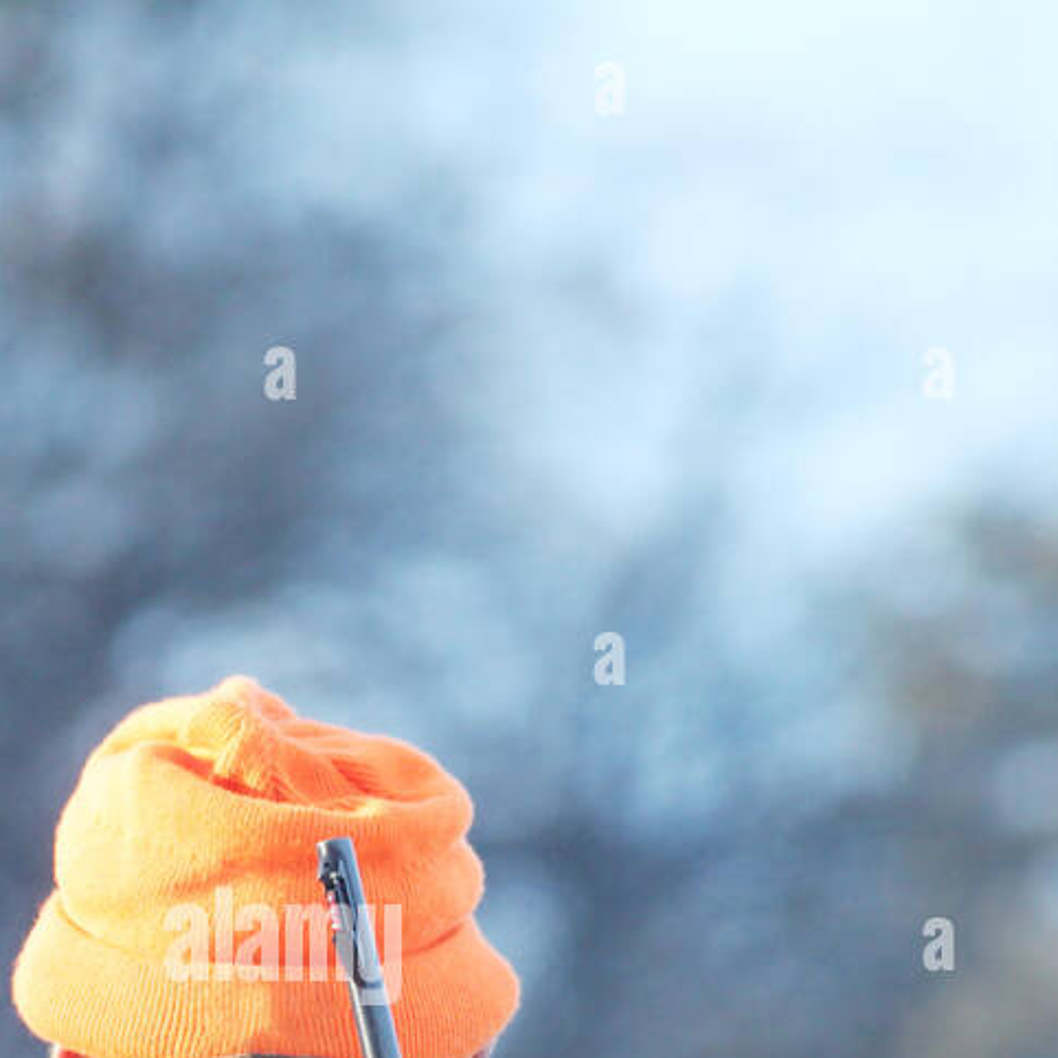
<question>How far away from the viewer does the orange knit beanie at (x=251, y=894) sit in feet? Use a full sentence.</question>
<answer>The camera depth at the orange knit beanie at (x=251, y=894) is 6.4 feet.</answer>
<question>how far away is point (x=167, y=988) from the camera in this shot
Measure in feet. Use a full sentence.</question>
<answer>The distance between the camera and point (x=167, y=988) comes out to 6.4 feet.</answer>
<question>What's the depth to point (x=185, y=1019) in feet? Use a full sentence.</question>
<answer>Point (x=185, y=1019) has a depth from the camera of 6.4 feet.</answer>
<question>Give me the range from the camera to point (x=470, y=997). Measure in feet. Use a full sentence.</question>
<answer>The depth of point (x=470, y=997) is 6.6 feet.</answer>
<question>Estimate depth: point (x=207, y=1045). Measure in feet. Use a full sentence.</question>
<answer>From the lens, point (x=207, y=1045) is about 6.3 feet away.</answer>
